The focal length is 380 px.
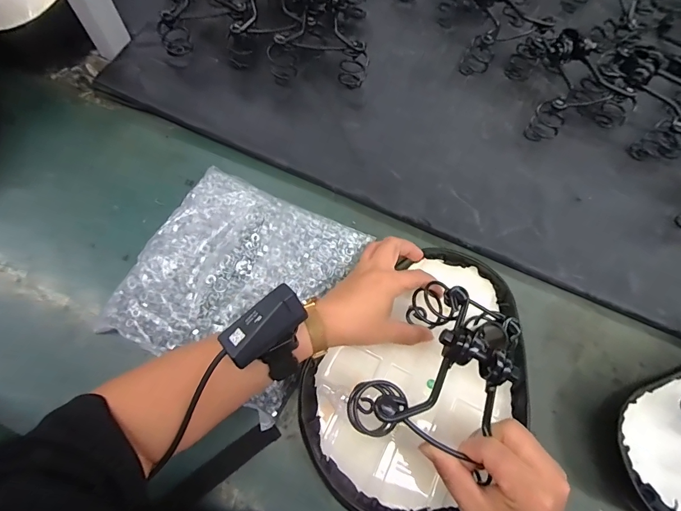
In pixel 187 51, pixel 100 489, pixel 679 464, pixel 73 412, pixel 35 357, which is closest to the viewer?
pixel 100 489

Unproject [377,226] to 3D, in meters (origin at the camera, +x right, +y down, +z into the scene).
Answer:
(0.052, -0.040, 0.533)

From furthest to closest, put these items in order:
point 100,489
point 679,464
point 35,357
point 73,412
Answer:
1. point 35,357
2. point 679,464
3. point 73,412
4. point 100,489

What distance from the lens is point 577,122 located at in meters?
0.602

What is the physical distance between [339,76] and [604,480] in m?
0.625

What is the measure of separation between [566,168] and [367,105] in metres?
0.308

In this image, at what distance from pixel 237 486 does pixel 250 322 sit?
220 mm

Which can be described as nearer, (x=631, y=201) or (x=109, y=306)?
(x=109, y=306)

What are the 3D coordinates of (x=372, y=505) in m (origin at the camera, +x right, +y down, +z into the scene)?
(0.030, 0.237, 0.364)

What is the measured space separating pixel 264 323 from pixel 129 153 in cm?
41.2

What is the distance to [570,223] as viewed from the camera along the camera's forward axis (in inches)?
20.65

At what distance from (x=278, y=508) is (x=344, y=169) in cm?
42.3

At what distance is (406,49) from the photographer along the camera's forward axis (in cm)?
64.4

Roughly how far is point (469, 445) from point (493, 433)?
23 millimetres

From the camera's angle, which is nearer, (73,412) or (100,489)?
(100,489)

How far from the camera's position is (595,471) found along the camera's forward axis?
0.417m

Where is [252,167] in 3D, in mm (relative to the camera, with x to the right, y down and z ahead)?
(-129, -130, 563)

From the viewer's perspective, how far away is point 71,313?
1.586 ft

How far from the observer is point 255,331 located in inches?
11.76

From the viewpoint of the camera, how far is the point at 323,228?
1.623 ft

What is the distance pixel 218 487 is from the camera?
15.89 inches

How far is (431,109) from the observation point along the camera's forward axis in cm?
59.5

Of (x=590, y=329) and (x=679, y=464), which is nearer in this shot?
(x=679, y=464)
